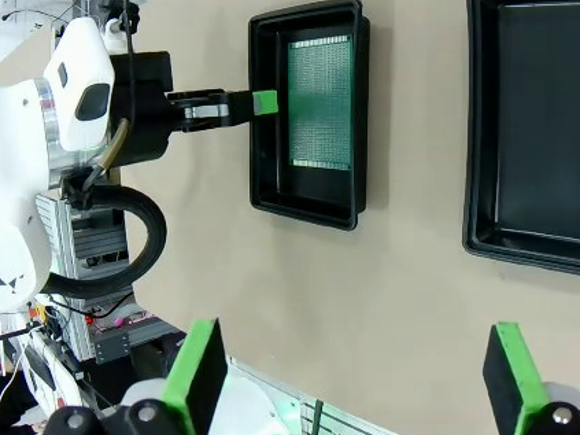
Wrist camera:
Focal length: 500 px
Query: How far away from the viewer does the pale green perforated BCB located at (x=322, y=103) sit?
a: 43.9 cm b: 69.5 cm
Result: a
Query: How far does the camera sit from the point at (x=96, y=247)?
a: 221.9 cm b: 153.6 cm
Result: a
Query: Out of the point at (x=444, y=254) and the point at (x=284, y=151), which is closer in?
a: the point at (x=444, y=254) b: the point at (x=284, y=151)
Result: a
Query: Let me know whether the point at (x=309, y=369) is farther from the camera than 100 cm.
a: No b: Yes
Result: a
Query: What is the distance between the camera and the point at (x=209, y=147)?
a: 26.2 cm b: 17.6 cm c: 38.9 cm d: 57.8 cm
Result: d
